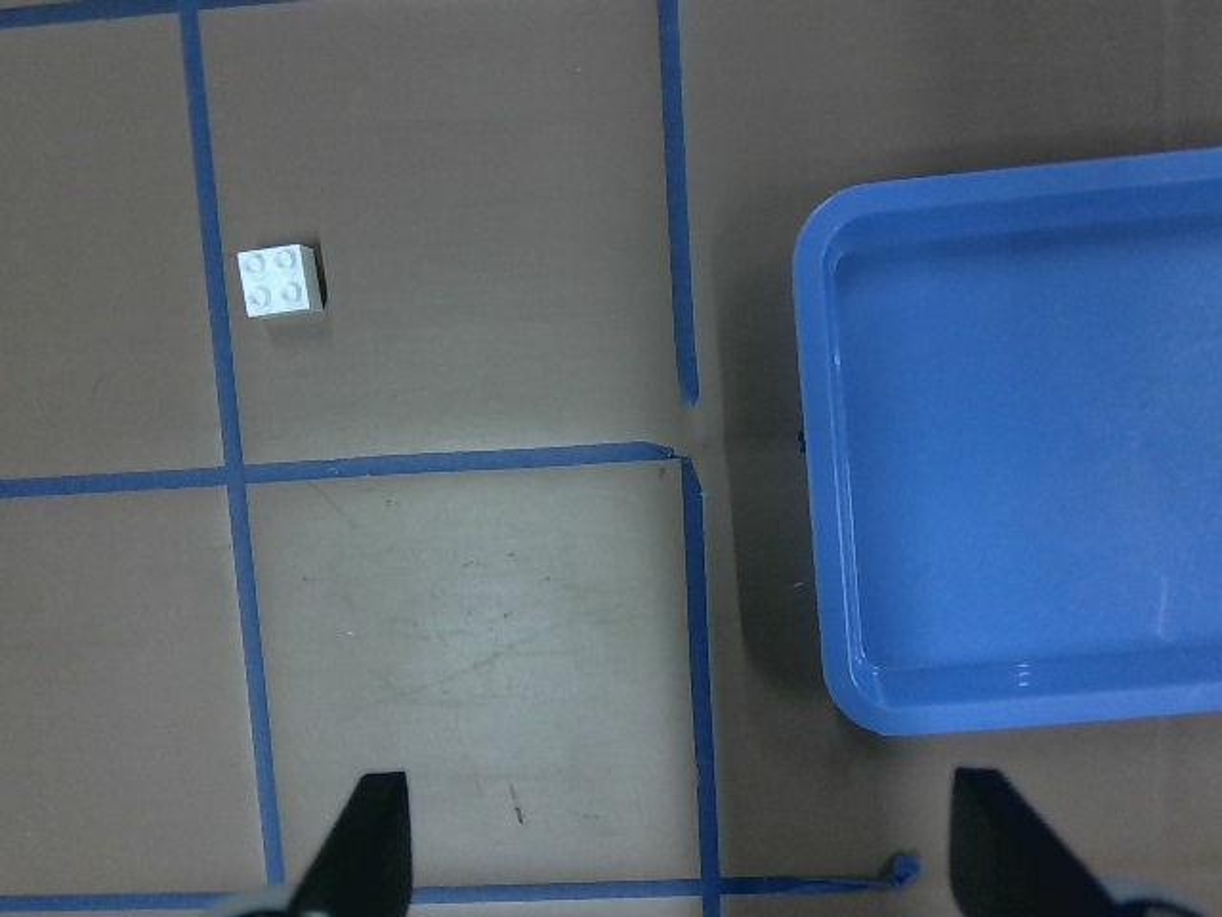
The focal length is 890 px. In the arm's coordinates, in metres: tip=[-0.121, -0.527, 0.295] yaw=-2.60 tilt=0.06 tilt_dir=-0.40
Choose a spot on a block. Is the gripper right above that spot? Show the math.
Block: pixel (277, 276)
Where the gripper would land: (666, 535)
Error right in the image ≈ -0.191 m
Error up in the image ≈ 0.135 m
Image right, in the arm's axes = (cos(yaw), sin(yaw)) = (cos(-2.60), sin(-2.60)) = (-0.857, -0.516)
Image up, in the arm's axes = (-sin(yaw), cos(yaw)) = (0.516, -0.857)
Move = error right × image right + error up × image up = -0.191 × (-0.857, -0.516) + 0.135 × (0.516, -0.857) = (0.233, -0.017) m
Target = tip + move = (-0.121, -0.527) + (0.233, -0.017) = (0.112, -0.544) m
Distance to move = √(0.233² + (-0.017)²) = 0.234 m
Lined up (within 0.02 m)? 0.234 ≥ 0.02, so no
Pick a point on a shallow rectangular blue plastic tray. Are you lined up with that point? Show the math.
Shallow rectangular blue plastic tray: pixel (1012, 329)
Where the gripper would land: (666, 535)
Error right in the image ≈ 0.175 m
Error up in the image ≈ 0.103 m
Image right, in the arm's axes = (cos(yaw), sin(yaw)) = (cos(-2.60), sin(-2.60)) = (-0.857, -0.516)
Image up, in the arm's axes = (-sin(yaw), cos(yaw)) = (0.516, -0.857)
Move = error right × image right + error up × image up = 0.175 × (-0.857, -0.516) + 0.103 × (0.516, -0.857) = (-0.097, -0.179) m
Target = tip + move = (-0.121, -0.527) + (-0.097, -0.179) = (-0.218, -0.706) m
Distance to move = √((-0.097)² + (-0.179)²) = 0.204 m
Lined up (within 0.02 m)? 0.204 ≥ 0.02, so no
